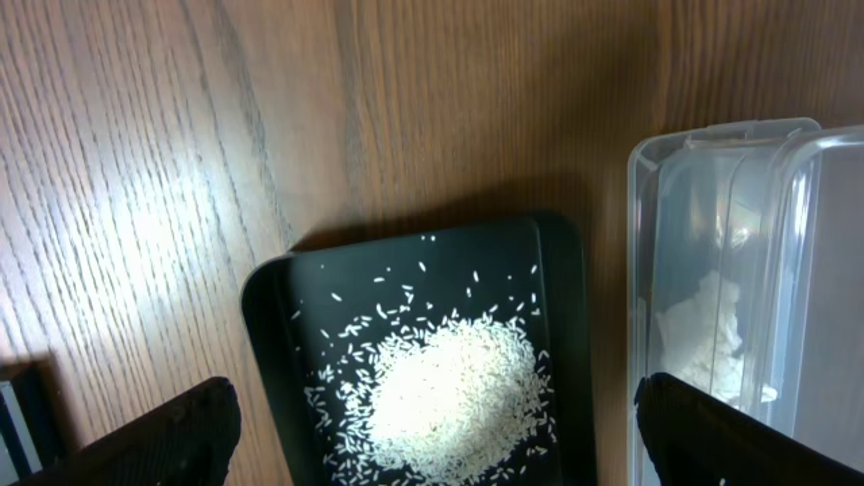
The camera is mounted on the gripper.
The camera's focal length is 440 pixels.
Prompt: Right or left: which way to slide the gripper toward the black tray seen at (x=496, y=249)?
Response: right

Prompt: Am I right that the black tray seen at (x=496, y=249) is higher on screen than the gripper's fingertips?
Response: yes

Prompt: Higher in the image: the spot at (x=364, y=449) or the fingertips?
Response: the fingertips

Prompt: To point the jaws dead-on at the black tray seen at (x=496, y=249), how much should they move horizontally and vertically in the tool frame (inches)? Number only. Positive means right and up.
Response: 1.5, -2.1

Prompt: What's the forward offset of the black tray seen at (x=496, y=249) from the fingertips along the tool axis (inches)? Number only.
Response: 7.1

